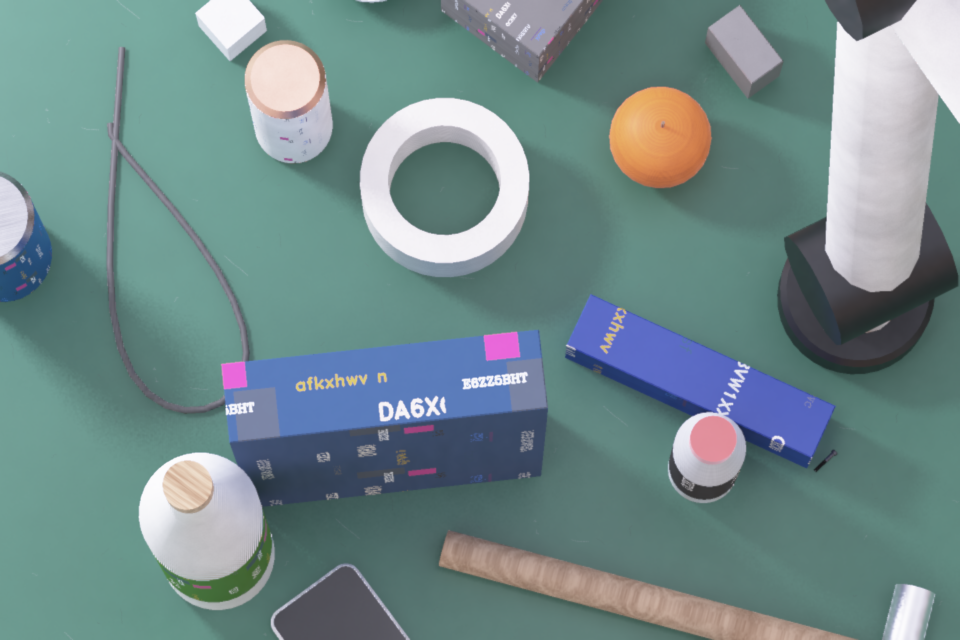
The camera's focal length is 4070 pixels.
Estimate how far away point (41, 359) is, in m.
2.756
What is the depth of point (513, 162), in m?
2.733
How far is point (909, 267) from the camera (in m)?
2.589
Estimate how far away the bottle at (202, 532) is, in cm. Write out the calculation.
Physical size ≈ 7.3 cm
Edges: (151, 550), (263, 513)
Size in pixels = √((263 − 151)² + (550 − 513)²) = 118 px
Depth = focal length × physical size ÷ size in pixels = 4070 × 7.3 ÷ 118 = 251.8 cm
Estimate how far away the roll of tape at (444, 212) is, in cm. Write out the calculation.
Physical size ≈ 12.0 cm
Edges: (444, 98), (444, 276)
Size in pixels = 276 − 98 = 178 px
Depth = focal length × physical size ÷ size in pixels = 4070 × 12.0 ÷ 178 = 274.4 cm
